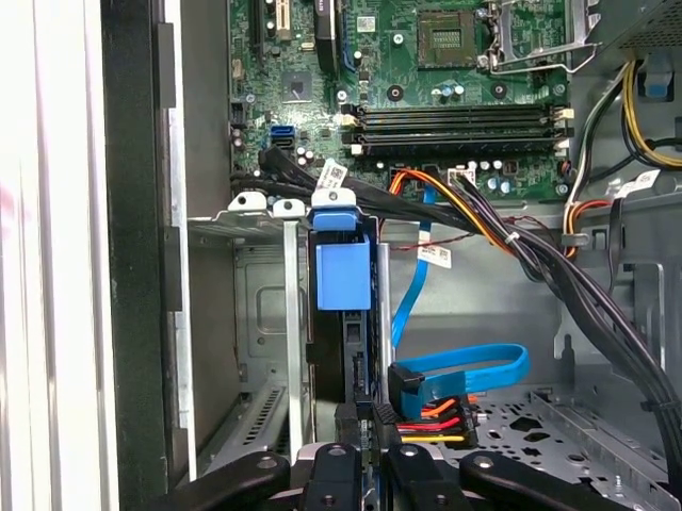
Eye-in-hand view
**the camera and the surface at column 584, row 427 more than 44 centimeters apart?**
No

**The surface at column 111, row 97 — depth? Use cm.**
15.3 centimeters

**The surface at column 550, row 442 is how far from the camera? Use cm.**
25.0 centimeters

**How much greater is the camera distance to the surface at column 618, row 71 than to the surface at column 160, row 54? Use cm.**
14.8 centimeters

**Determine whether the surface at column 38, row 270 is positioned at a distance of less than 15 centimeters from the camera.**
No

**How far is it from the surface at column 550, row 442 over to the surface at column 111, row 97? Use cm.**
28.6 centimeters

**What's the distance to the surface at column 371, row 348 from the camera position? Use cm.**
18.0 centimeters

